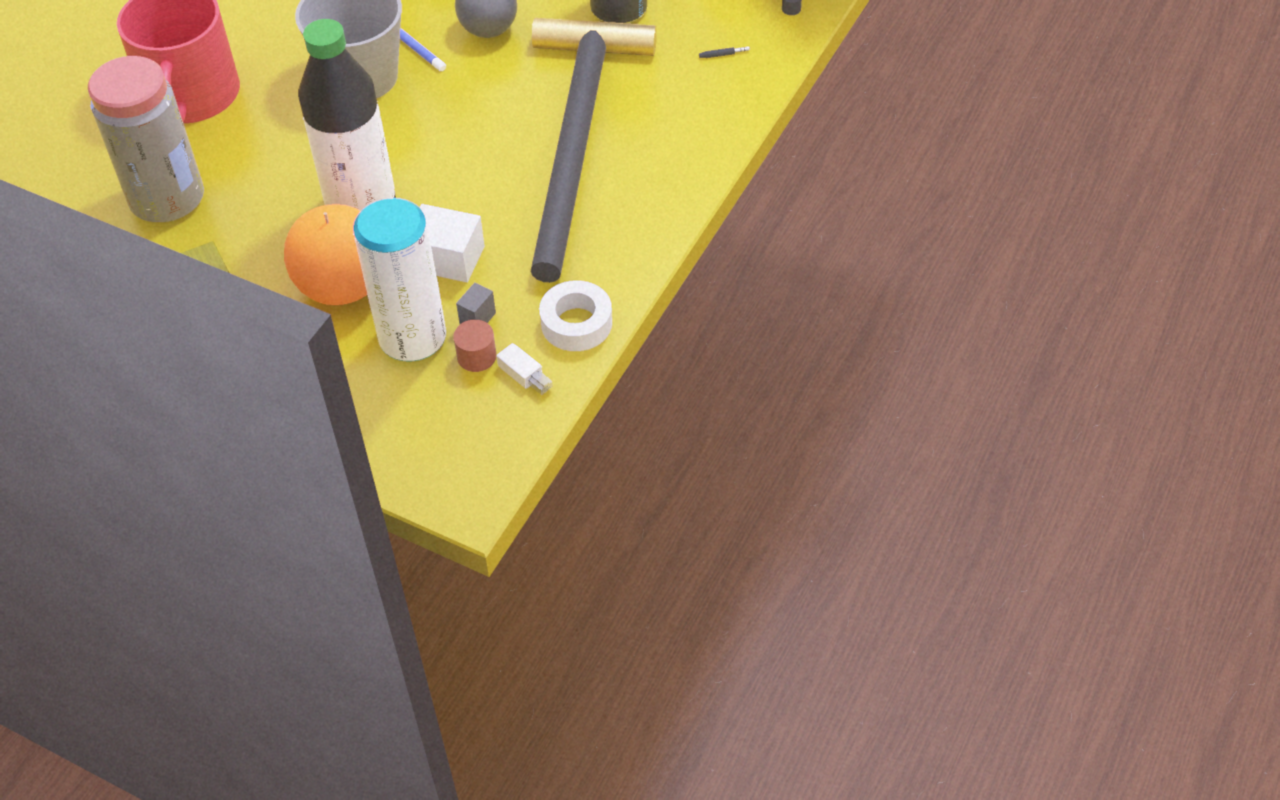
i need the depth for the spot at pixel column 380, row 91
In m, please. 1.46
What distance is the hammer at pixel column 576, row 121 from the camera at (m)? 1.41
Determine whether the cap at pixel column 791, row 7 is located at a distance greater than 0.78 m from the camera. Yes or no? Yes.
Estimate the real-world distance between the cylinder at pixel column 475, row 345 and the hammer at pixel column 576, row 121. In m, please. 0.25
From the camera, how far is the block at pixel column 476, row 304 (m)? 1.28
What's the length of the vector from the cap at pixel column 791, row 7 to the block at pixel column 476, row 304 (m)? 0.45
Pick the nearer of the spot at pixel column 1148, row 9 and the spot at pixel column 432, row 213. spot at pixel column 432, row 213
